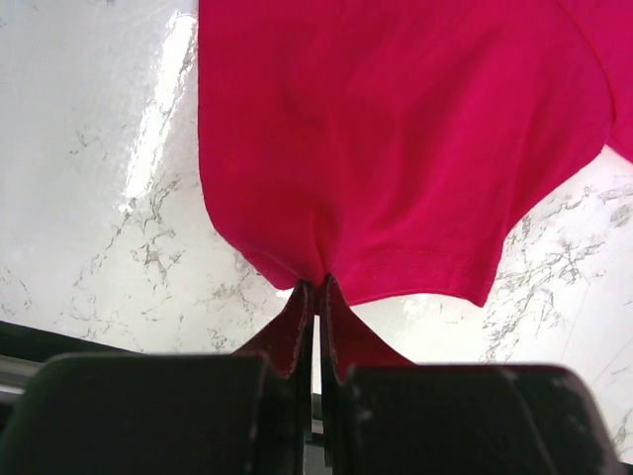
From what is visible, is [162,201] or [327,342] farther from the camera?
[162,201]

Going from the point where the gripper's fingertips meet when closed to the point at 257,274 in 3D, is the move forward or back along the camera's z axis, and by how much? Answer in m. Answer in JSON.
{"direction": "forward", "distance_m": 0.041}

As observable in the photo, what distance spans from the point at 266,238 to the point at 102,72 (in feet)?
0.29

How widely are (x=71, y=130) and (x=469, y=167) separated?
0.556 ft

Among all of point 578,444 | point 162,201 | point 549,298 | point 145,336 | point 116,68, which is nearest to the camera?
point 578,444

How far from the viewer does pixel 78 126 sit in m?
0.15

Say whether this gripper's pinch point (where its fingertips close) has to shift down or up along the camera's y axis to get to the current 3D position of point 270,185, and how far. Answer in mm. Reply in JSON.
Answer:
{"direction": "up", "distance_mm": 41}

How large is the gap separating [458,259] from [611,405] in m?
0.20

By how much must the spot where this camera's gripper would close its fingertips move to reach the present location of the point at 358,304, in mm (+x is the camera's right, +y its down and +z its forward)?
(21, 16, 55)

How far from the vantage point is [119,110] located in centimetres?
15.0

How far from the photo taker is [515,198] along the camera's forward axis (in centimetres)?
19.0

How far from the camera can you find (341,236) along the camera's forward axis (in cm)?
17.4

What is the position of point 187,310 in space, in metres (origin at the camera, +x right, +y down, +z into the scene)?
(-0.067, 0.035, 0.192)

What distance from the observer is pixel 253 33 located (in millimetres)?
143

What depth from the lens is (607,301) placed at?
0.786 feet

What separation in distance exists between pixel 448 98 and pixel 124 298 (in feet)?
0.57

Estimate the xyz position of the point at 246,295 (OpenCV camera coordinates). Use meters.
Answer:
(-0.038, 0.028, 0.194)

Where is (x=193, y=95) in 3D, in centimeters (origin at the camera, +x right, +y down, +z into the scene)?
(-5.1, -5.7, 15.2)

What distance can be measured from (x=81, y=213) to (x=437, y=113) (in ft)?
0.52

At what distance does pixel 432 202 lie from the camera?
18.3 cm

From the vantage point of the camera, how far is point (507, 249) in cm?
21.0

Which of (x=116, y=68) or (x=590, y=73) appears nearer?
(x=116, y=68)

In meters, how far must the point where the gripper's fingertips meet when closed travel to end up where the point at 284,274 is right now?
0.03

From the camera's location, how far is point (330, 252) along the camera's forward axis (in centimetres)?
17.2

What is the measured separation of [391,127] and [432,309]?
107mm

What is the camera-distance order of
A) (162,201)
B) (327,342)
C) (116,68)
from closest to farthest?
(327,342) < (116,68) < (162,201)

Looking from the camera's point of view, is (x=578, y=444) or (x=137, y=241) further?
(x=137, y=241)
